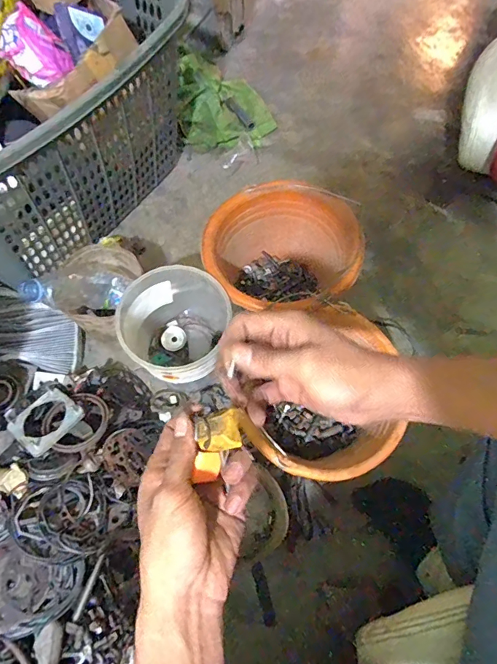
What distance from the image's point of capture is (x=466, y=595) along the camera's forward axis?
45.8 cm

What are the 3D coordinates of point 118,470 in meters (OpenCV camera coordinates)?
(-0.190, 0.202, 0.622)

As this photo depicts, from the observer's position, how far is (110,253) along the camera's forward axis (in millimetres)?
733

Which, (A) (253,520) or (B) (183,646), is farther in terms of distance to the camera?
(A) (253,520)

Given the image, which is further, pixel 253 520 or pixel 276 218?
pixel 276 218

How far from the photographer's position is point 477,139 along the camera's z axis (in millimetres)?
781

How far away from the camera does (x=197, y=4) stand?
45.46 inches

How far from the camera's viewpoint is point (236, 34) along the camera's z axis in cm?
105.8

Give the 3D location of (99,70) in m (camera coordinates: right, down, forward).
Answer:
(-0.218, -0.383, 0.622)

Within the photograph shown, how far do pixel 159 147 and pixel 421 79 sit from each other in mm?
710

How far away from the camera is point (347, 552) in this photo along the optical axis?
656 mm

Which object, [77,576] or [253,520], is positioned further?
[253,520]

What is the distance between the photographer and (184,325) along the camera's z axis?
78.0cm

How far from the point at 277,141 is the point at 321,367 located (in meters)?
0.814

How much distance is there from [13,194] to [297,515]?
63.2 centimetres

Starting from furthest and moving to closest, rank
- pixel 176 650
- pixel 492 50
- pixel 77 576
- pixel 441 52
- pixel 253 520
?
1. pixel 441 52
2. pixel 492 50
3. pixel 253 520
4. pixel 77 576
5. pixel 176 650

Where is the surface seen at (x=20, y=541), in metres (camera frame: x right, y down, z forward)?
(-0.296, 0.271, 0.550)

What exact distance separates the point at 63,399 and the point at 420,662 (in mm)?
563

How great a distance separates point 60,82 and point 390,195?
0.662m

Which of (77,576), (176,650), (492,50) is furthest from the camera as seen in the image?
(492,50)

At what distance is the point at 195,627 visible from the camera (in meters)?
0.277

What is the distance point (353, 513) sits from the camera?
2.224ft

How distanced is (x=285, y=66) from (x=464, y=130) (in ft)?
1.603
